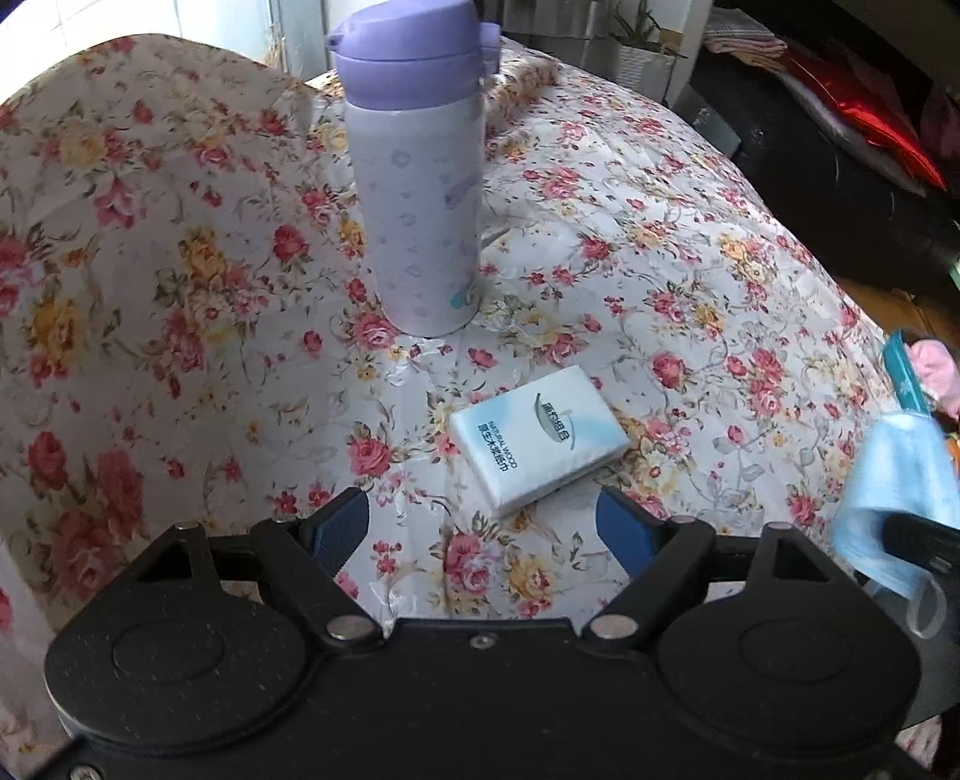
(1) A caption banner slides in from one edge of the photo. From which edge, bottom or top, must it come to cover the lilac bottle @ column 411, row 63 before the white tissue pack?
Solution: top
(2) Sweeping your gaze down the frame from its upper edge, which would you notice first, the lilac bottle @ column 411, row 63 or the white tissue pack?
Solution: the lilac bottle
